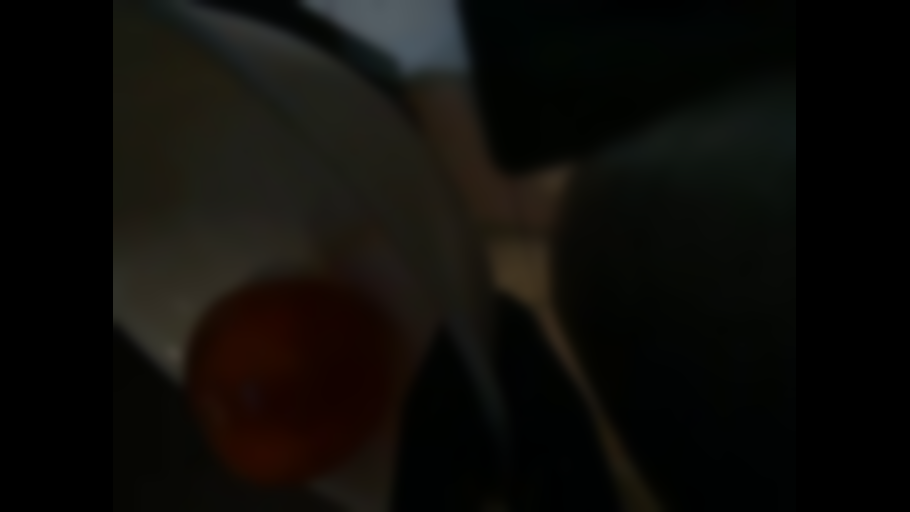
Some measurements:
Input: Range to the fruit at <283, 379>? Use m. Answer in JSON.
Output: {"estimate_m": 0.107}
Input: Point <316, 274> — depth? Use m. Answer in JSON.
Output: {"estimate_m": 0.143}
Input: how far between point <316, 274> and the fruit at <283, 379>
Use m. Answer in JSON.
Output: {"estimate_m": 0.044}
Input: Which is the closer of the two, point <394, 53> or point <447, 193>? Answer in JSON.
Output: {"estimate": "point <447, 193>"}
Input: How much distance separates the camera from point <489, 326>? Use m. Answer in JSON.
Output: {"estimate_m": 0.073}
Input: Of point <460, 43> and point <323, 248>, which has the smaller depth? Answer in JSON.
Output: {"estimate": "point <323, 248>"}
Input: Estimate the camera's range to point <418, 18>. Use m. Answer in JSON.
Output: {"estimate_m": 0.620}
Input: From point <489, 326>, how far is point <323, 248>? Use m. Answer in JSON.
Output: {"estimate_m": 0.080}
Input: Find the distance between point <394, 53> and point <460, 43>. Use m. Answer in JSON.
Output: {"estimate_m": 0.102}
